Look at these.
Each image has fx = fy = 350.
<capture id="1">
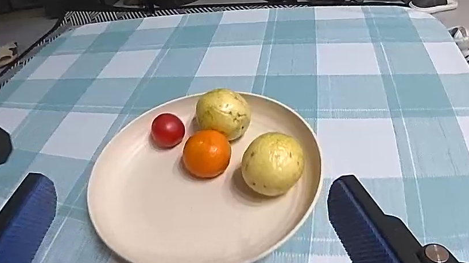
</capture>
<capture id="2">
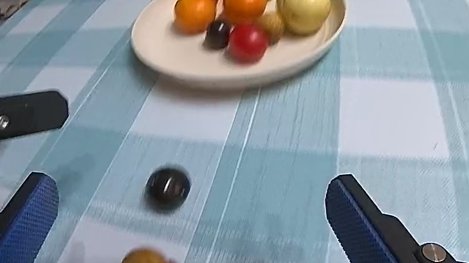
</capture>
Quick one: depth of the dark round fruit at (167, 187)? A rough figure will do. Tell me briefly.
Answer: It's about 0.21 meters away.
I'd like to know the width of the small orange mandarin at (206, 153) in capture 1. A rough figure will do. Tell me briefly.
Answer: I'd estimate 0.04 meters.
